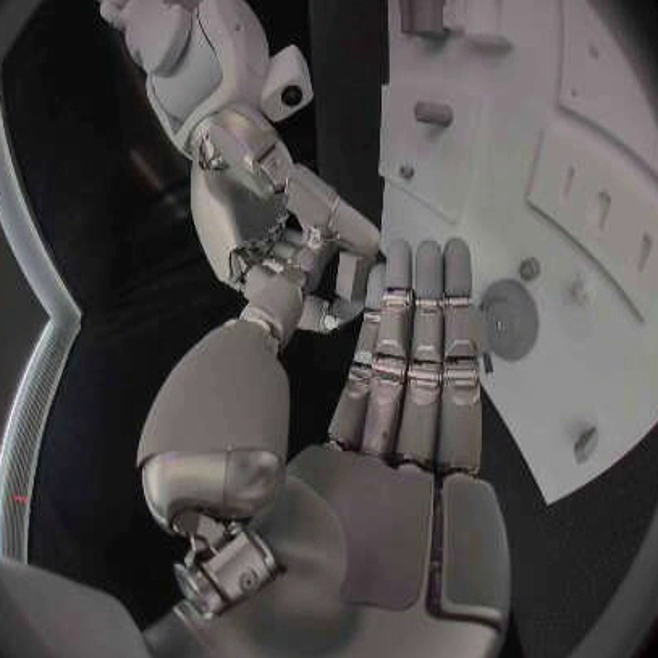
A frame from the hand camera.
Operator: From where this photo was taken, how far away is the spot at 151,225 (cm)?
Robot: Its depth is about 94cm.
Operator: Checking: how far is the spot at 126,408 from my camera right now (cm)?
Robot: Depth: 66cm.
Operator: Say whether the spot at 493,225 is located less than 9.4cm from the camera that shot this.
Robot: No
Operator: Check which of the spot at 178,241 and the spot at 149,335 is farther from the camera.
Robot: The spot at 178,241.
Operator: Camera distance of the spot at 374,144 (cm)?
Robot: Close to 29cm.
